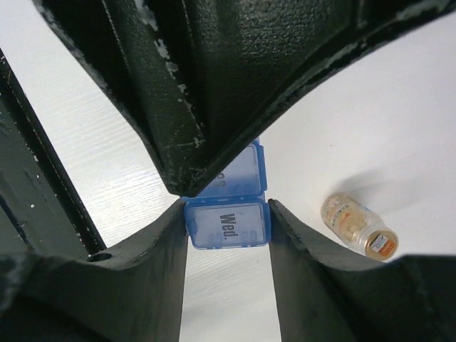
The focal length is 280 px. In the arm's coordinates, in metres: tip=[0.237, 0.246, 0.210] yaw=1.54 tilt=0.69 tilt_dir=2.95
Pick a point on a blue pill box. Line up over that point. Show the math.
Blue pill box: pixel (226, 224)
Spot straight below the gripper: (229, 204)
Error right in the image ≈ -0.003 m
Error up in the image ≈ -0.003 m
Image right, in the arm's axes = (cos(yaw), sin(yaw)) = (cos(1.54), sin(1.54)) = (0.031, 1.000)
Image up, in the arm's axes = (-sin(yaw), cos(yaw)) = (-1.000, 0.031)
Move = error right · image right + error up · image up = -0.003 · (0.031, 1.000) + (-0.003) · (-1.000, 0.031) = (0.003, -0.003) m
Goal = tip + move = (0.237, 0.246) + (0.003, -0.003) = (0.240, 0.243) m
Distance to move = √(0.003² + (-0.003)²) = 0.004 m
Lined up to begin with (within 0.02 m)? 0.004 < 0.02, so yes
